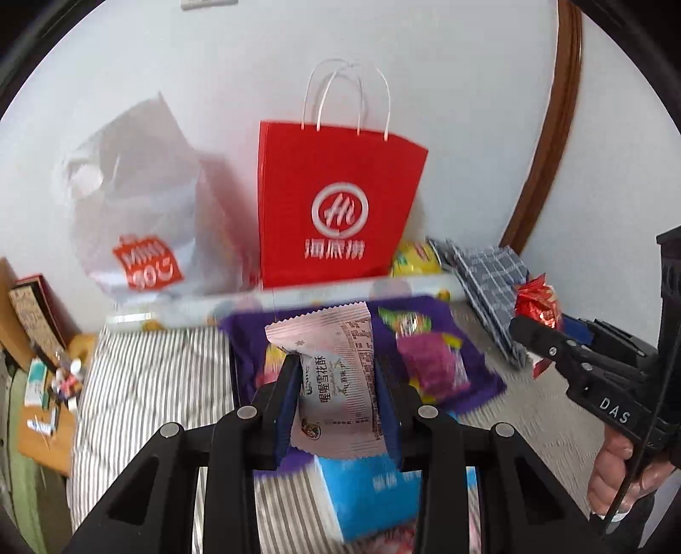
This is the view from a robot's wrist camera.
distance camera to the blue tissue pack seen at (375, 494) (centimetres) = 16.7
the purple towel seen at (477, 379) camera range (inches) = 12.5
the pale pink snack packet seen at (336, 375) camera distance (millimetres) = 116
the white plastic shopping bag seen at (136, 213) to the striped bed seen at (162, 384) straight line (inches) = 8.3
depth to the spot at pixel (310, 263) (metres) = 0.409
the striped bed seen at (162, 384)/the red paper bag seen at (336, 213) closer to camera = striped bed
